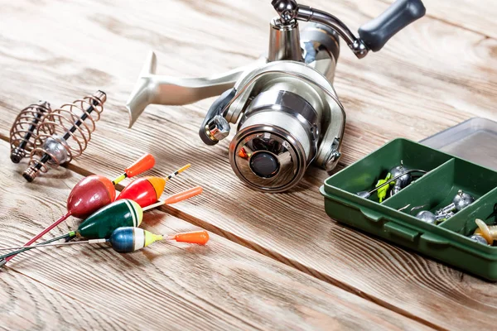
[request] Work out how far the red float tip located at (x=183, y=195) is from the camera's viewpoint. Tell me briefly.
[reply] Close to 72.5 cm.
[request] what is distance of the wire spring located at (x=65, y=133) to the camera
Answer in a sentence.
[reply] The wire spring located at (x=65, y=133) sits about 76.2 cm away.
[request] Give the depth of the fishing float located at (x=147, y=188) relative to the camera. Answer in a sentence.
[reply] The camera is 71.3 cm from the fishing float located at (x=147, y=188).
